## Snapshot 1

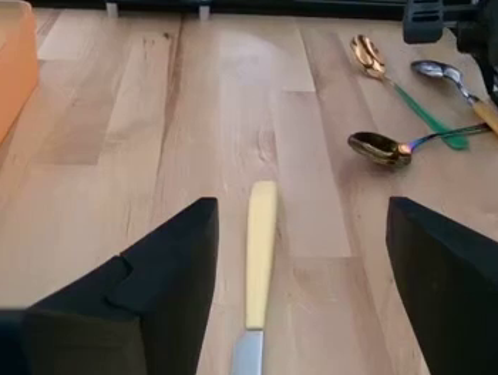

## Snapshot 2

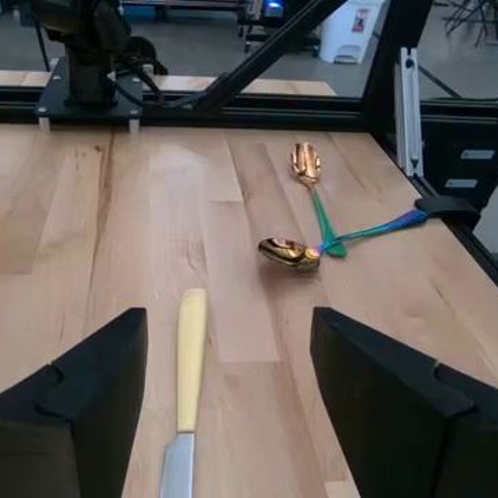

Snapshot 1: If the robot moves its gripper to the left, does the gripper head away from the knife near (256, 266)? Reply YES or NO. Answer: NO.
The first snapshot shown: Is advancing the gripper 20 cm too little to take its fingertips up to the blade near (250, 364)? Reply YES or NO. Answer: NO.
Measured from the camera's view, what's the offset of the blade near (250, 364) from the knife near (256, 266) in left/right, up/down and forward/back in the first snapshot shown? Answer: Left by 0.2 cm, down by 4.0 cm, back by 3.9 cm.
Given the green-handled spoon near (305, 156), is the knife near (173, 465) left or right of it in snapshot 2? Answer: Left.
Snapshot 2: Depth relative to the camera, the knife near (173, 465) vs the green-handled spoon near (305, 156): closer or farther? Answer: Closer.
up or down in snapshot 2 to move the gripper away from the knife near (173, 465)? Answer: Up.
